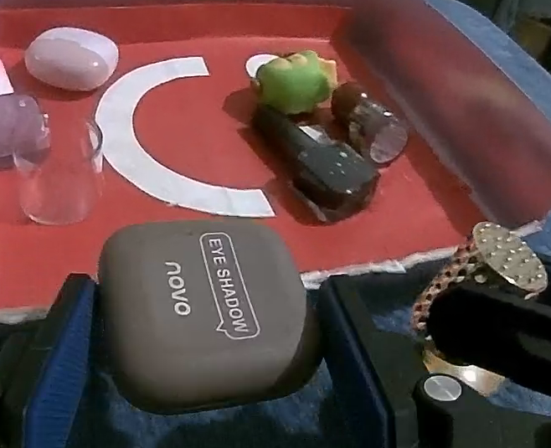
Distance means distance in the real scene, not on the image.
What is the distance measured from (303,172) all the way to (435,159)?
0.334ft

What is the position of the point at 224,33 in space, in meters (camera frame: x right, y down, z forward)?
(-0.033, -0.130, 0.337)

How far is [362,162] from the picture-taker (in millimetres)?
258

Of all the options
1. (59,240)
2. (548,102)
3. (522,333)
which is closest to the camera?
(522,333)

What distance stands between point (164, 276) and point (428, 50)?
27.4 centimetres

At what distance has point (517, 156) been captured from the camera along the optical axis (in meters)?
0.266

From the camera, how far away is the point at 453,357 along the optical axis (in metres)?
0.117

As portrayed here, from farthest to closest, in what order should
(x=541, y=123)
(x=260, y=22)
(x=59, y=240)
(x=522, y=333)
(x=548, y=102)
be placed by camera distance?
(x=548, y=102), (x=260, y=22), (x=541, y=123), (x=59, y=240), (x=522, y=333)

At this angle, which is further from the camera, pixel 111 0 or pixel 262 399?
pixel 111 0

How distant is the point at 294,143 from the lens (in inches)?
10.40

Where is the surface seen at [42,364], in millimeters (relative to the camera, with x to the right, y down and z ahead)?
(-40, 26, 83)

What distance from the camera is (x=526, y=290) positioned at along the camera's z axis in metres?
0.116

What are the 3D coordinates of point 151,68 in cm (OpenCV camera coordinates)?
(-7.6, -9.6, 30.4)

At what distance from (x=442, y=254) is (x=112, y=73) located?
0.204 metres

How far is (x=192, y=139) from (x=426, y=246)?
135 mm

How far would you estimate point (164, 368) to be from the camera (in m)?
0.102

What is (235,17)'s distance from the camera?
33.2 centimetres

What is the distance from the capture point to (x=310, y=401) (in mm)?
188

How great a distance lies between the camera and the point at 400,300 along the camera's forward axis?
0.231 meters

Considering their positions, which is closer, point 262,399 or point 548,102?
point 262,399

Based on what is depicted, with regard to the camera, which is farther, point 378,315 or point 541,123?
point 541,123

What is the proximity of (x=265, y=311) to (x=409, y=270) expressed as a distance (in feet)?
0.350

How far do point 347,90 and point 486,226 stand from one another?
0.187m
